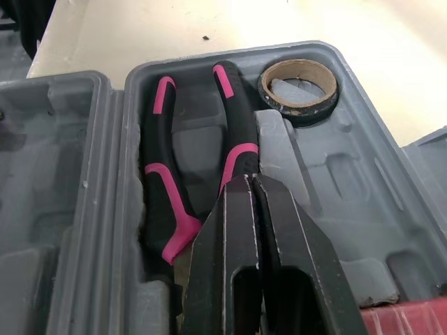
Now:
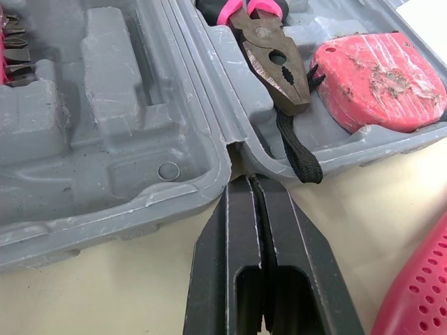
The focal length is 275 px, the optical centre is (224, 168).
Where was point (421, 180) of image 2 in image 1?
out of view
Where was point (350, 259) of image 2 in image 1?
out of view
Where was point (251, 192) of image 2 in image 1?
on the gripper
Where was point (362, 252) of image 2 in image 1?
out of view
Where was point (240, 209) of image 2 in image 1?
on the gripper
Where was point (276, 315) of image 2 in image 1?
on the gripper
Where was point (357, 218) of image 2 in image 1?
out of view
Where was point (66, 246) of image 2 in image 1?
out of view
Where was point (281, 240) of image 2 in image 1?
on the gripper
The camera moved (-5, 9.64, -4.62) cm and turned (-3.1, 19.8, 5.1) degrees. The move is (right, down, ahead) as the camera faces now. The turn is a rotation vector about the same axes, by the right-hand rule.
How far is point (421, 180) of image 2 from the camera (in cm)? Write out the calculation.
Match in image 1: out of view, so can't triangulate
Depth by eye ≈ 13.3 cm
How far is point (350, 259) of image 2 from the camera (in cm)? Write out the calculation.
Match in image 1: out of view, so can't triangulate
Depth by eye ≈ 10.9 cm
